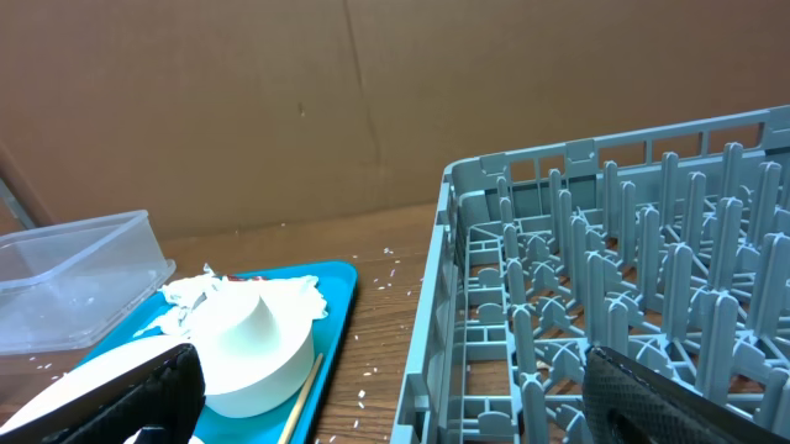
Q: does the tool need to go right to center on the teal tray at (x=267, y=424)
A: no
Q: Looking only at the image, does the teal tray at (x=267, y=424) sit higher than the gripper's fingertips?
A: no
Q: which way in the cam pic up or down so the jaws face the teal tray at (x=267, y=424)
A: down
